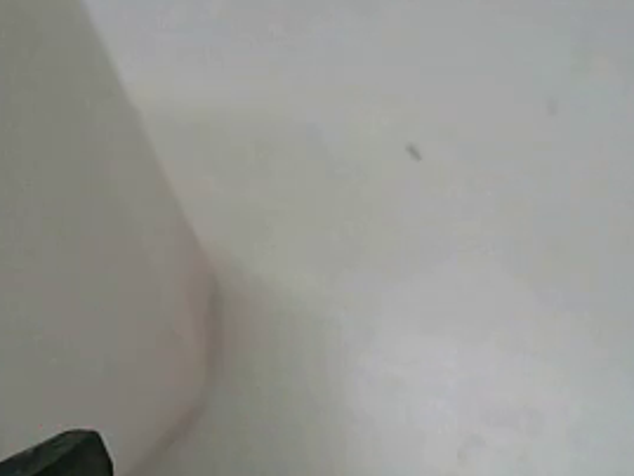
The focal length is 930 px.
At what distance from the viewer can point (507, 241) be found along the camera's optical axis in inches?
17.41

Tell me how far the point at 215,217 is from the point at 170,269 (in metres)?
0.096

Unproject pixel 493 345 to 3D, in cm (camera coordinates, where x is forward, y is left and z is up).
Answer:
(42.1, -8.2, -5.0)

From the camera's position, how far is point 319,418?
0.422 m

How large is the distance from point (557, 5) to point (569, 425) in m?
0.228

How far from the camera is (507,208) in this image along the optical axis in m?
0.450

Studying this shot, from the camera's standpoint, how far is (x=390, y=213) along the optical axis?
0.461m

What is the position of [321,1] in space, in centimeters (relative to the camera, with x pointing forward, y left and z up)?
(52.7, -0.4, 12.8)

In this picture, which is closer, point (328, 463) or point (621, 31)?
point (328, 463)

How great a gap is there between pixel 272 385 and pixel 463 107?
0.566ft

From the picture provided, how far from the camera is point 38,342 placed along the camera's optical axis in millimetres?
304

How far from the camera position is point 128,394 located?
37.2cm

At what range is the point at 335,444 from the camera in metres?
0.415

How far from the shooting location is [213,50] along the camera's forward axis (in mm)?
526

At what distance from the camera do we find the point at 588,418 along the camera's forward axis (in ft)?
1.302

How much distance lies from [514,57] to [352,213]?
0.120m

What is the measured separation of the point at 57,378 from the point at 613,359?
0.783 ft

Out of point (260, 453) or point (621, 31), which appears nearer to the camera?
point (260, 453)

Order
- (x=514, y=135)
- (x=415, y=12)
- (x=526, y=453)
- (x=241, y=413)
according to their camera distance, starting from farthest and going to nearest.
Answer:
(x=415, y=12)
(x=514, y=135)
(x=241, y=413)
(x=526, y=453)

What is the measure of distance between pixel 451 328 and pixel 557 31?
173mm

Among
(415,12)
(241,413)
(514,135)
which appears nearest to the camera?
(241,413)

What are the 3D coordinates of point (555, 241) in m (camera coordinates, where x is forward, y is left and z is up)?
(0.437, -0.114, -0.002)

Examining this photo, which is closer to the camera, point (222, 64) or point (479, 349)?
point (479, 349)
